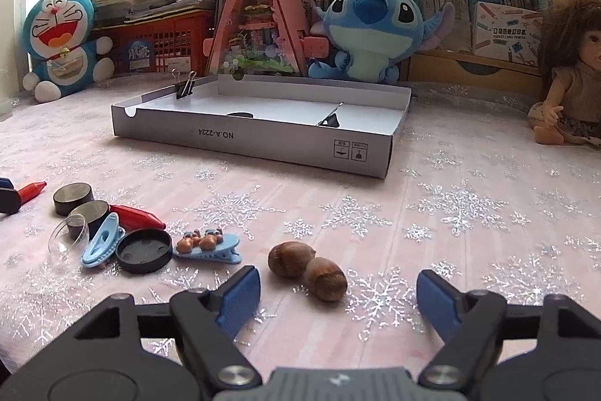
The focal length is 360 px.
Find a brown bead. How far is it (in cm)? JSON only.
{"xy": [288, 257], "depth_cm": 16.8}
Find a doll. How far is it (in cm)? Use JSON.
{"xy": [589, 59], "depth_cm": 38.3}
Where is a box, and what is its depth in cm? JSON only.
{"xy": [286, 107], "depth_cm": 45.3}
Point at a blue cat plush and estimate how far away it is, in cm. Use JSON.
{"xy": [375, 25], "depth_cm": 44.4}
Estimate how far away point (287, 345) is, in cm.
13.4
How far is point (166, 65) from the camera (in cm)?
63.6
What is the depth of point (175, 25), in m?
0.593
